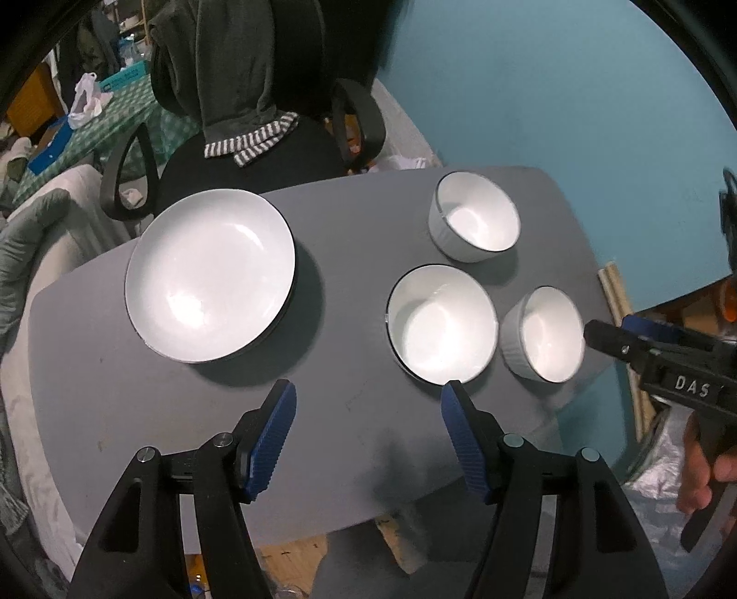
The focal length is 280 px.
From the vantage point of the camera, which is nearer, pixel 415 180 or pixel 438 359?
pixel 438 359

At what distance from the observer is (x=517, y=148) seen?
0.456 metres

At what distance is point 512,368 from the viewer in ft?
0.882

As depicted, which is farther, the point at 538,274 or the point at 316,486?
the point at 538,274

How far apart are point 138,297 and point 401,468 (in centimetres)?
29.2

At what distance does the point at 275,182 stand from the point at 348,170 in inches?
6.47

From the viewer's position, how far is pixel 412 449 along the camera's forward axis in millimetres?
234

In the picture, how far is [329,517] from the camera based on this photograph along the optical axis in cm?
20.2

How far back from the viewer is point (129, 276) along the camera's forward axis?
193mm

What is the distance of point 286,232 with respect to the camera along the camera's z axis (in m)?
0.242

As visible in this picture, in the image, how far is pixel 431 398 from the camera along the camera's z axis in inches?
9.90

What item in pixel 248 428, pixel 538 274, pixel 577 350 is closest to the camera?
pixel 248 428

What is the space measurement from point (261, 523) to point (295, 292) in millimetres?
228

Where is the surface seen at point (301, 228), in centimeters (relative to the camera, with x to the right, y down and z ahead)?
(-6.4, -8.0, 27.9)

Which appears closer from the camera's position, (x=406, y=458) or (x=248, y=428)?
(x=248, y=428)

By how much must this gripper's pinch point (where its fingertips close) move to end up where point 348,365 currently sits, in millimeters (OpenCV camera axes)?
(-13, 19, 118)

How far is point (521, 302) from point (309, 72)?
68.4 centimetres

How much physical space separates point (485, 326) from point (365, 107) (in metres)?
0.456

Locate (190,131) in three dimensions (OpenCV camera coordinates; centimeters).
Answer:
(-76.3, -77.0, 88.3)

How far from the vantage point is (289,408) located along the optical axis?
0.096m

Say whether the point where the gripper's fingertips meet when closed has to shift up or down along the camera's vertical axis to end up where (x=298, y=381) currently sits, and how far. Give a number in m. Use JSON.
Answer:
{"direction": "down", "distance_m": 0.032}

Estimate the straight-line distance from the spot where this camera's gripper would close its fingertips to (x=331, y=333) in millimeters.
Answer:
127

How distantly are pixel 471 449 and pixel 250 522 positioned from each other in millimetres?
240

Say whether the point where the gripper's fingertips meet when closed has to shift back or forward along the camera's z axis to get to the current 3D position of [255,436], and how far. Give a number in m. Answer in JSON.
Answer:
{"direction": "back", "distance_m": 0.059}

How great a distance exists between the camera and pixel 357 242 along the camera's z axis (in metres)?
0.285

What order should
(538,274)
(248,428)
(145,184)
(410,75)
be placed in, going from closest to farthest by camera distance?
(248,428) → (538,274) → (410,75) → (145,184)

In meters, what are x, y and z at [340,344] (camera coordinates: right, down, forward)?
(-0.021, 0.035, 0.252)
